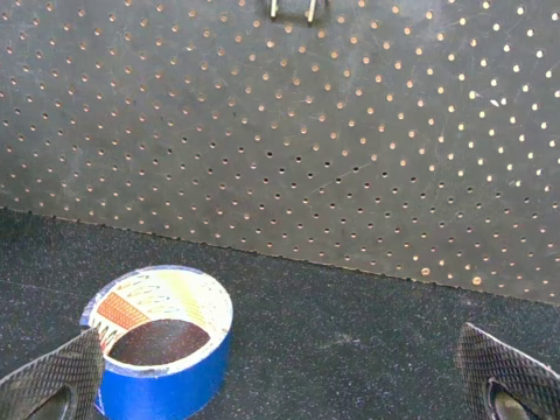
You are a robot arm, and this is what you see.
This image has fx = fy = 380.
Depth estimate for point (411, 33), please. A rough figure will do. Approximately 28 cm.
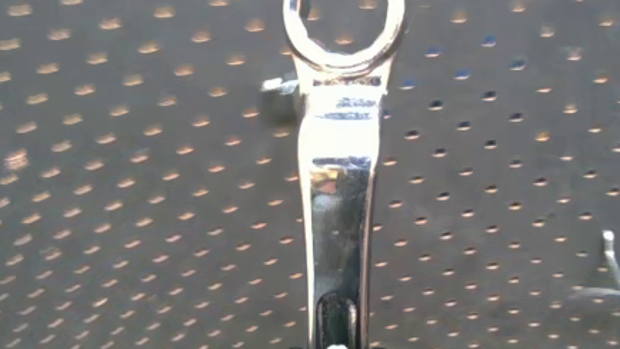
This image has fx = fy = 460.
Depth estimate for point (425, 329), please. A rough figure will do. Approximately 30 cm.
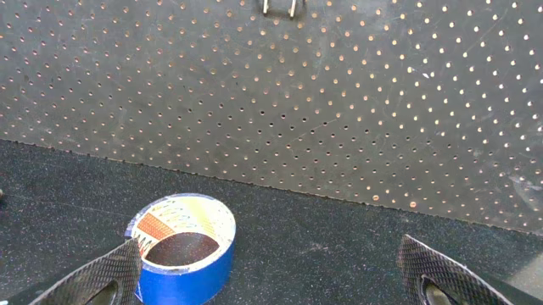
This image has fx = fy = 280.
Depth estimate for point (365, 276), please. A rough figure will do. Approximately 28 cm.
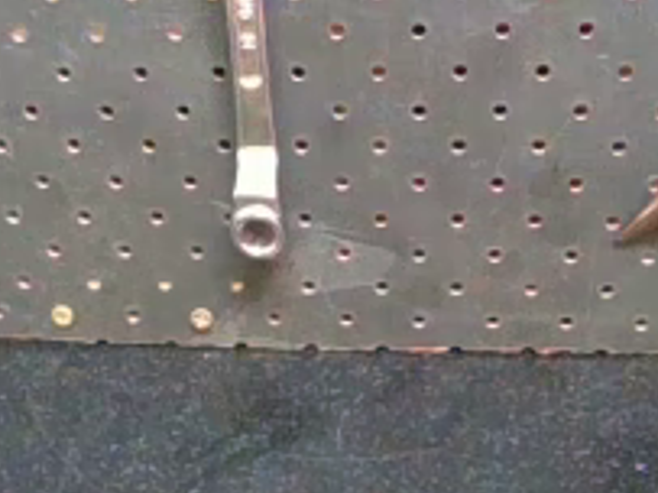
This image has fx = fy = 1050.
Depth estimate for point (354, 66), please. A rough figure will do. Approximately 34 cm.
